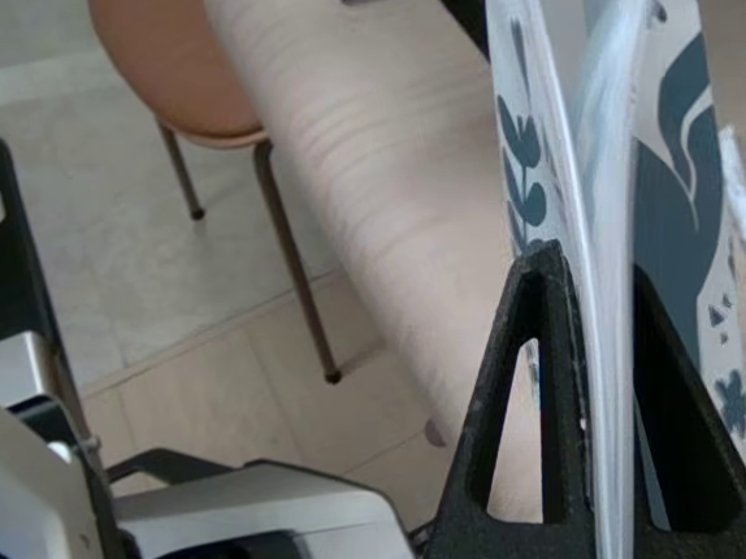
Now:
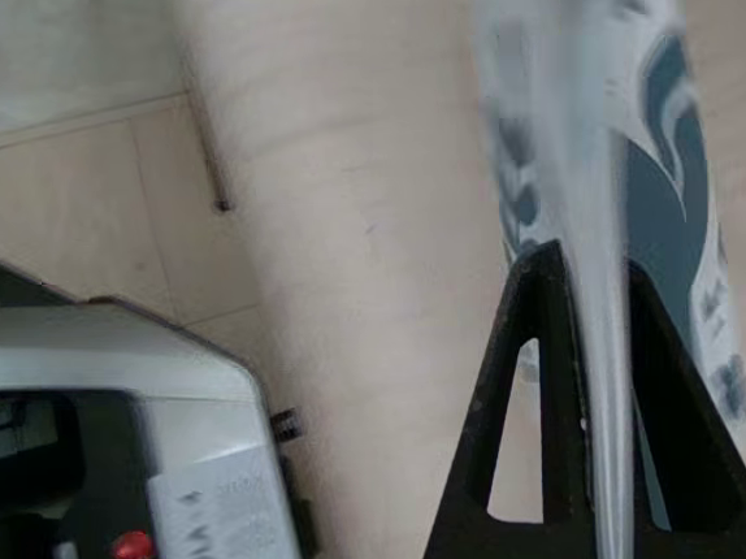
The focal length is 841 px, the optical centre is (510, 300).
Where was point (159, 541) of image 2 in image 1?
out of view
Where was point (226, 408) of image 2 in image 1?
[371, 530]
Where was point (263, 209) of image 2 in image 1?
[392, 277]
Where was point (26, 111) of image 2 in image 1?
[162, 335]
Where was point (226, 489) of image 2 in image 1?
out of view
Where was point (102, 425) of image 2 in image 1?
out of view
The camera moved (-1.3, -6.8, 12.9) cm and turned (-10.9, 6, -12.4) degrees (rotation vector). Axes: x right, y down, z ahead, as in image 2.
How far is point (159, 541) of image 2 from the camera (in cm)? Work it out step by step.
In image 1: out of view, so can't triangulate
Estimated depth ≈ 67.5 cm
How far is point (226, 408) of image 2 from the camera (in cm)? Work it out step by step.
In image 1: (371, 530)
Lens distortion: small
Corrected for the turn = (371, 530) rotated by (10.9, -6, 12.4) degrees = (255, 325)
Shift in y = 325 - 408 = -83 px
Pixels from centre = 325 - 300 = 25 px
Depth = (focal length × move down - pixels from centre × move ahead) / shift = (841 × (-6.8) - 25 × 12.9) / (-83) = (-5718.8 - 322.5) / (-83) = -6041.3 / (-83) = 72.8 cm
